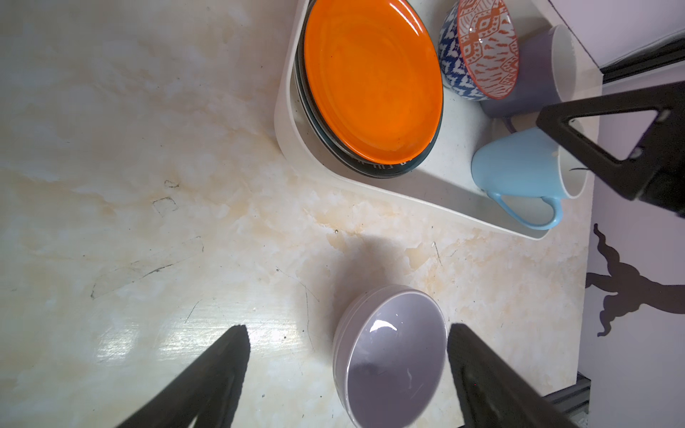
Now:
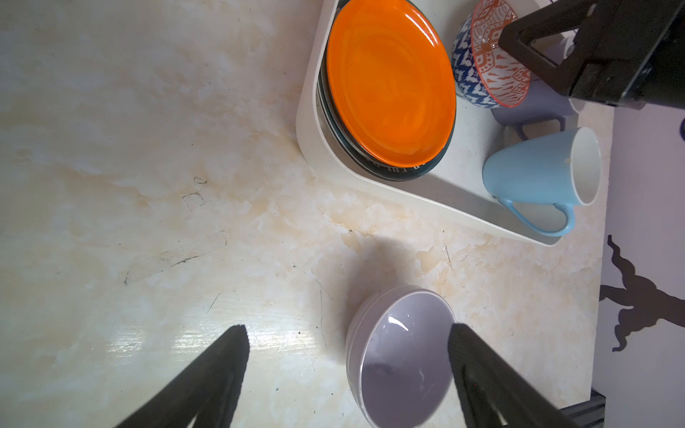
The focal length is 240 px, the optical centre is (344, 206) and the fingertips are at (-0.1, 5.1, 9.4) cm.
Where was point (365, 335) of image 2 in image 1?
[352, 337]
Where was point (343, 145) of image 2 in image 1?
[325, 143]
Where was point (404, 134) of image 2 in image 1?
[389, 129]
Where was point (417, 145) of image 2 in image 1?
[402, 140]
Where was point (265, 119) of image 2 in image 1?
[241, 116]
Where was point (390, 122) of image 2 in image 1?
[375, 117]
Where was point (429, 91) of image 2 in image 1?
[415, 84]
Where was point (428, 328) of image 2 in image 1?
[417, 327]
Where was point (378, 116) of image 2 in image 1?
[362, 111]
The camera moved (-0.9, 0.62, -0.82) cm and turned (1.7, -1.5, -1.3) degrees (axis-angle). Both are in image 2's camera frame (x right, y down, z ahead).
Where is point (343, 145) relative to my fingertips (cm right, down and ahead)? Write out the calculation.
Same point in image 1: (325, 143)
Lens distortion: small
Without the rotation = (325, 143) rotated by (-1.7, 1.5, 1.3) degrees = (333, 150)
Disparity in x = 333 − 343 = -10 px
Pixels from centre = 333 − 344 = -11 px
Depth = (focal length × move right − pixels from centre × move ahead) / disparity = (240 × (-0.9) − (-11) × (-0.82)) / (-10) = (-216 − 9.02) / (-10) = -225.02 / (-10) = 22.5 cm
Right of the camera ≈ -0.1 cm
Down from the camera ≈ -5.3 cm
From the fingertips = (right, down, depth) − fingertips = (-0.1, -5.3, 22.5) − (-0.1, 5.1, 9.4) = (0.0, -10.4, 13.1) cm
If I closed now, would that point be between the fingertips? no
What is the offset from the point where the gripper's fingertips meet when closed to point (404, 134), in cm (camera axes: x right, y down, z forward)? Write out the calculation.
Same point in image 1: (389, 129)
Lens distortion: small
Without the rotation = (389, 129) rotated by (-1.7, 1.5, 1.3) degrees = (397, 137)
Disparity in x = 397 − 404 = -7 px, too small to triangulate
Depth ≈ 23.9 cm
Right of the camera ≈ 6.0 cm
Down from the camera ≈ -6.7 cm
From the fingertips = (right, down, depth) − fingertips = (6.0, -6.7, 23.9) − (-0.1, 5.1, 9.4) = (6.1, -11.8, 14.5) cm
If I closed now, would that point be between the fingertips? no
